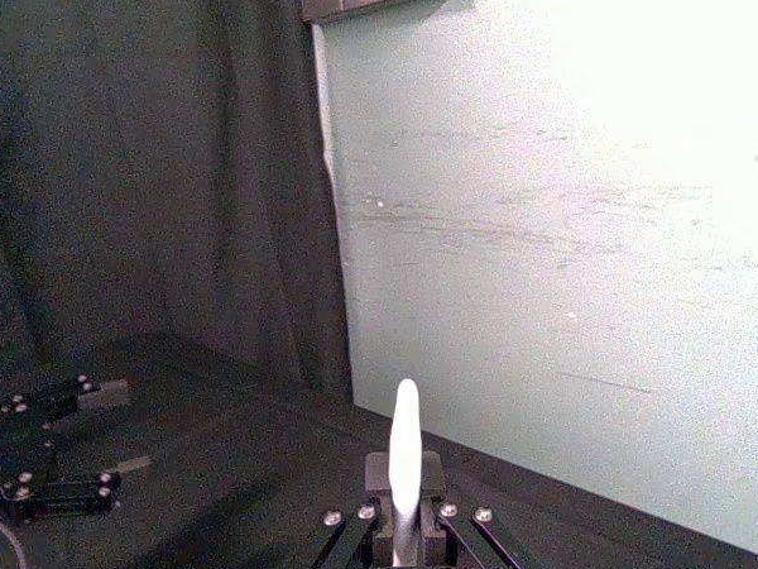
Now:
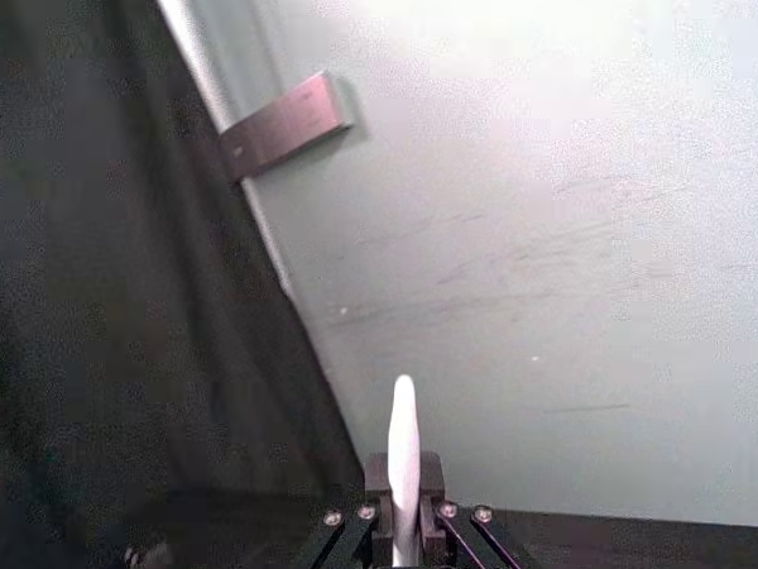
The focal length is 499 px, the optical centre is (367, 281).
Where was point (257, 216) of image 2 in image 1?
[316, 73]
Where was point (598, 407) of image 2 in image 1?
[621, 384]
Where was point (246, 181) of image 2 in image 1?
[316, 26]
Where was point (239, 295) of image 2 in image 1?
[274, 154]
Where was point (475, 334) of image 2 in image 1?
[515, 269]
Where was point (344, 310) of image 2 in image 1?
[381, 204]
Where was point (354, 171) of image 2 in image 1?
[440, 46]
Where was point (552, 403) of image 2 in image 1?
[572, 366]
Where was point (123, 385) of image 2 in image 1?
[129, 212]
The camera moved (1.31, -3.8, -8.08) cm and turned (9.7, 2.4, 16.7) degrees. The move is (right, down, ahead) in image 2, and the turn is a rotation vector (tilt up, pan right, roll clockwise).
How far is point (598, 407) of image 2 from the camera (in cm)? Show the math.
Same point in image 1: (621, 384)
Lens distortion: small
Corrected for the turn = (621, 384) rotated by (-9.7, -2.4, -16.7) degrees = (636, 394)
Disparity in x = 636 - 598 = 38 px
Pixels from centre = 636 - 367 = 269 px
Depth = (focal length · move right - pixels from centre · move ahead) / disparity = (499 · 1.31 - 269 · (-8.08)) / 38 = (653.69 - (-2173.52)) / 38 = 2827.21 / 38 = 74.4 cm
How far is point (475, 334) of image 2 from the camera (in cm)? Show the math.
Same point in image 1: (515, 269)
Lens distortion: small
Corrected for the turn = (515, 269) rotated by (-9.7, -2.4, -16.7) degrees = (496, 313)
Disparity in x = 496 - 475 = 21 px
Pixels from centre = 496 - 367 = 129 px
Depth = (focal length · move right - pixels from centre · move ahead) / disparity = (499 · 1.31 - 129 · (-8.08)) / 21 = (653.69 - (-1042.32)) / 21 = 1696.01 / 21 = 80.8 cm
